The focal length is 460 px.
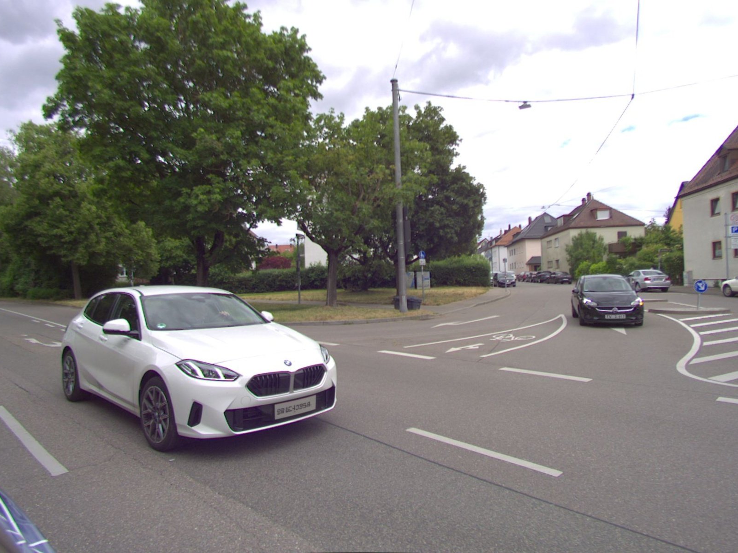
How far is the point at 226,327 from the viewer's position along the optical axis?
5.14 meters

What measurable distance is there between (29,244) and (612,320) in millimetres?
37223

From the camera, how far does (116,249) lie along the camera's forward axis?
3546 centimetres

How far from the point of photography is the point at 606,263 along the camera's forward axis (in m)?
47.9

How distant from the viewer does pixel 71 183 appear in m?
33.2

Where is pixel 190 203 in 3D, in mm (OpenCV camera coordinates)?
(-7149, -2845, 18402)

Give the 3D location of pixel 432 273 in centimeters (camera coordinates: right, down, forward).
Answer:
(558, -25, 4052)

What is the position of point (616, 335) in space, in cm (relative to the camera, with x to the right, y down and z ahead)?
(626, 145, 1165)

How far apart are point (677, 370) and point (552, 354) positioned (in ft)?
7.40

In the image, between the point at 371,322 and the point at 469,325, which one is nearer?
the point at 469,325

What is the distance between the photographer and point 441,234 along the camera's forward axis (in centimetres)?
2504

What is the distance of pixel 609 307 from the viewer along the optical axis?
13193 millimetres

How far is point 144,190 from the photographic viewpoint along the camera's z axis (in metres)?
23.9

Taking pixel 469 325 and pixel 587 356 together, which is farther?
pixel 469 325

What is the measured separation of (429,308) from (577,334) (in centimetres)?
1172

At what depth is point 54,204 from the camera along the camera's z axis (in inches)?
1357

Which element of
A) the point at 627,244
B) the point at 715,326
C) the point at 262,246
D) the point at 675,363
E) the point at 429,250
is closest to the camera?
the point at 675,363

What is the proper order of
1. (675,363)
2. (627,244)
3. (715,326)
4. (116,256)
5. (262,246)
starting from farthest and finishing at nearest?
(627,244) > (116,256) > (262,246) > (715,326) > (675,363)

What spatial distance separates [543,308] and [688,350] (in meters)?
11.9

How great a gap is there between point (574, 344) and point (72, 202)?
35.7m

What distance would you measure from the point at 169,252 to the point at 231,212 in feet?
95.5

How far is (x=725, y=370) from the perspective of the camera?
726 cm

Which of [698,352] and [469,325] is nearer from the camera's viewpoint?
[698,352]
